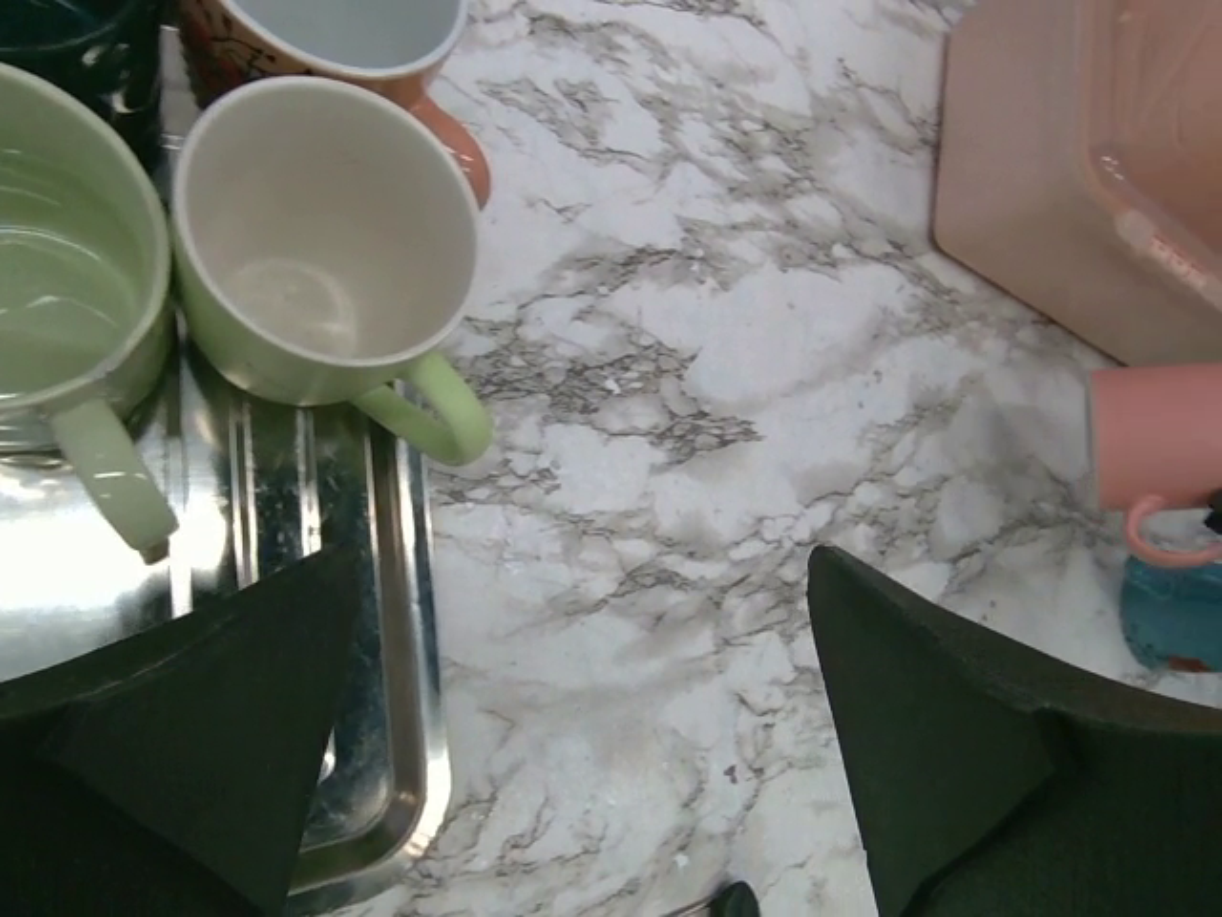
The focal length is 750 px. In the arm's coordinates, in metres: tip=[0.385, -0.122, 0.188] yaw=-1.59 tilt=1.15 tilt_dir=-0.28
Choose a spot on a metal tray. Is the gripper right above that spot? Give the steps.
Metal tray: at (264, 482)
Where the gripper would land: (387, 591)
Error right in the image ≈ -0.048 m
Error up in the image ≈ 0.039 m
Image right, in the arm's axes = (cos(yaw), sin(yaw)) = (cos(-1.59), sin(-1.59)) = (-0.019, -1.000)
Image up, in the arm's axes = (-sin(yaw), cos(yaw)) = (1.000, -0.019)
Move = error right × image right + error up × image up = -0.048 × (-0.019, -1.000) + 0.039 × (1.000, -0.019) = (0.040, 0.047) m
Goal = tip + move = (0.385, -0.122) + (0.040, 0.047) = (0.425, -0.075) m
Length of the move = √(0.040² + 0.047²) = 0.062 m
Lined up (within 0.02 m)? 0.062 ≥ 0.02, so no
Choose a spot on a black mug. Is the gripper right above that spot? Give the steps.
Black mug: at (96, 48)
Where the gripper would land: (387, 591)
Error right in the image ≈ -0.106 m
Error up in the image ≈ 0.139 m
Image right, in the arm's axes = (cos(yaw), sin(yaw)) = (cos(-1.59), sin(-1.59)) = (-0.019, -1.000)
Image up, in the arm's axes = (-sin(yaw), cos(yaw)) = (1.000, -0.019)
Move = error right × image right + error up × image up = -0.106 × (-0.019, -1.000) + 0.139 × (1.000, -0.019) = (0.141, 0.103) m
Goal = tip + move = (0.385, -0.122) + (0.141, 0.103) = (0.526, -0.019) m
Length of the move = √(0.141² + 0.103²) = 0.175 m
Lined up (within 0.02 m)? 0.175 ≥ 0.02, so no
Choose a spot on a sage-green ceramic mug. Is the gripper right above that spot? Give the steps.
Sage-green ceramic mug: at (329, 218)
Where the gripper would land: (387, 591)
Error right in the image ≈ -0.039 m
Error up in the image ≈ 0.123 m
Image right, in the arm's axes = (cos(yaw), sin(yaw)) = (cos(-1.59), sin(-1.59)) = (-0.019, -1.000)
Image up, in the arm's axes = (-sin(yaw), cos(yaw)) = (1.000, -0.019)
Move = error right × image right + error up × image up = -0.039 × (-0.019, -1.000) + 0.123 × (1.000, -0.019) = (0.124, 0.037) m
Goal = tip + move = (0.385, -0.122) + (0.124, 0.037) = (0.509, -0.085) m
Length of the move = √(0.124² + 0.037²) = 0.129 m
Lined up (within 0.02 m)? 0.129 ≥ 0.02, so no
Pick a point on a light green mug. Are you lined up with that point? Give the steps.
Light green mug: at (86, 323)
Where the gripper would land: (387, 591)
Error right in the image ≈ -0.109 m
Error up in the image ≈ 0.088 m
Image right, in the arm's axes = (cos(yaw), sin(yaw)) = (cos(-1.59), sin(-1.59)) = (-0.019, -1.000)
Image up, in the arm's axes = (-sin(yaw), cos(yaw)) = (1.000, -0.019)
Move = error right × image right + error up × image up = -0.109 × (-0.019, -1.000) + 0.088 × (1.000, -0.019) = (0.090, 0.107) m
Goal = tip + move = (0.385, -0.122) + (0.090, 0.107) = (0.475, -0.015) m
Length of the move = √(0.090² + 0.107²) = 0.140 m
Lined up (within 0.02 m)? 0.140 ≥ 0.02, so no
